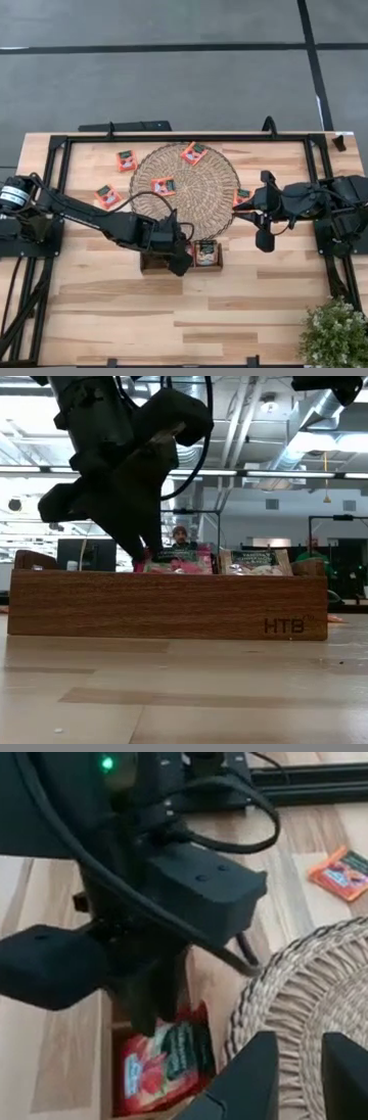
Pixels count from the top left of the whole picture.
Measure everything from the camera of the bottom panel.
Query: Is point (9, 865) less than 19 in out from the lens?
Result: No
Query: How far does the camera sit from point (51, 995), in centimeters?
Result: Depth: 25.1 cm.
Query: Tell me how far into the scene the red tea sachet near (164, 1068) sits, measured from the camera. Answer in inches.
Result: About 13.3 in.
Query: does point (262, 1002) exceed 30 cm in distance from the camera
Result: Yes
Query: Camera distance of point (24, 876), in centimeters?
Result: Around 58.9 cm.
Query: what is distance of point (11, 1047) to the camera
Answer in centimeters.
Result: Roughly 43.3 cm from the viewpoint.
